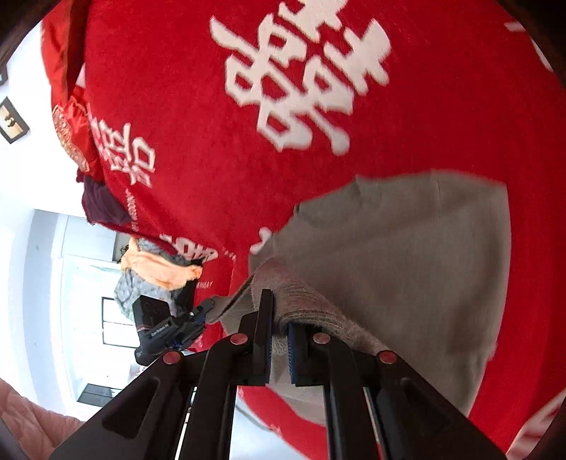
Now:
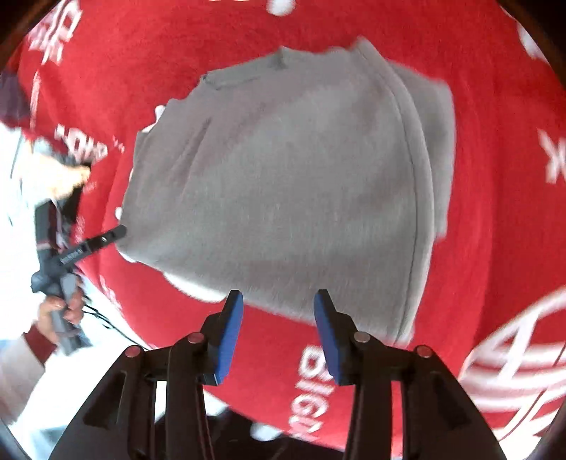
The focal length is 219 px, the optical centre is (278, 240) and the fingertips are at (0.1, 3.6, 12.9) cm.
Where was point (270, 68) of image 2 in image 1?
[351, 200]
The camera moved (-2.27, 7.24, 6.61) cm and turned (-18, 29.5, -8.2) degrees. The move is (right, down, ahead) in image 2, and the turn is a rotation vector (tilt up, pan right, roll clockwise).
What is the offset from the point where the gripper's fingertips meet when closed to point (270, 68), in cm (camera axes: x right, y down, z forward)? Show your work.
Same point in image 1: (351, 200)
Lens distortion: too large to triangulate
Depth ≈ 20.9 cm
Right of the camera ≈ -1.0 cm
Down from the camera ≈ -21.4 cm
Offset = (right, down, depth) - fingertips = (-1.0, -21.4, 20.9) - (0.1, 3.6, 12.9) = (-1.1, -25.0, 8.0) cm
Is that point where the fingertips would close? no
